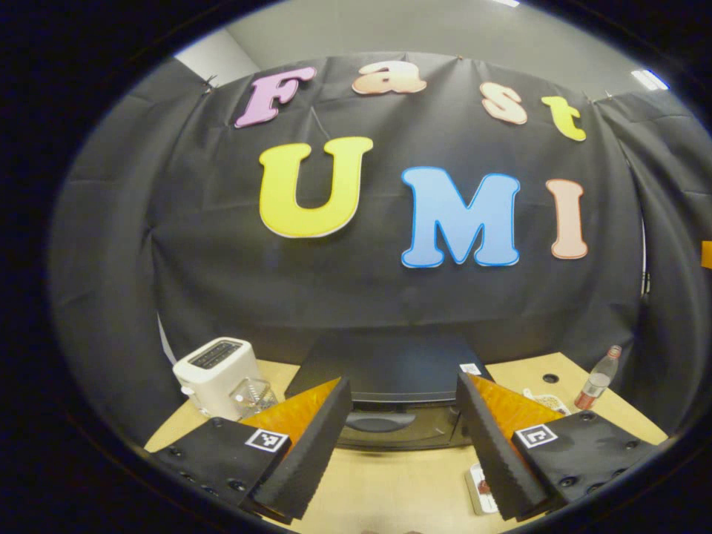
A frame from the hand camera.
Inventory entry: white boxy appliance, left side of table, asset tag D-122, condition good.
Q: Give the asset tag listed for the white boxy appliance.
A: D-122
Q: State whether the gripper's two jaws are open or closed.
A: The gripper's two jaws are open.
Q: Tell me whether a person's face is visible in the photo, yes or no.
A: No, no face is visible.
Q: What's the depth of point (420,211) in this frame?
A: around 60.9 cm
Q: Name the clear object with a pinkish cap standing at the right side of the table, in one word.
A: Bottle
